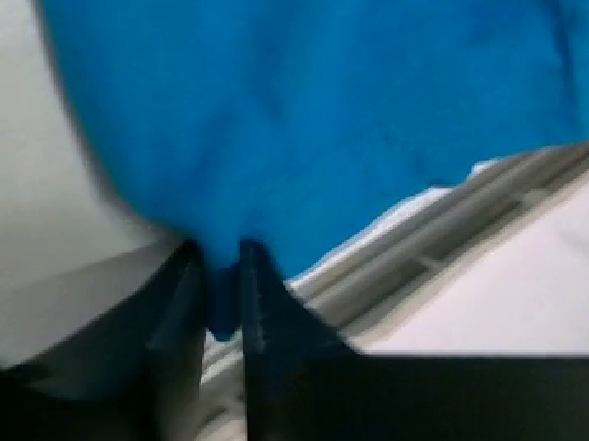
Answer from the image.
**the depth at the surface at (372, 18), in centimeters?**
15.1

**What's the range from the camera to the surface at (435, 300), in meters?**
0.235

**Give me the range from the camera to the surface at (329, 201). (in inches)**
6.5

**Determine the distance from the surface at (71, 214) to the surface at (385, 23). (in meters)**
0.086

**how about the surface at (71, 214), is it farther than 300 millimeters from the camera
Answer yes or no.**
no

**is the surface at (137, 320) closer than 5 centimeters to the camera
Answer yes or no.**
no

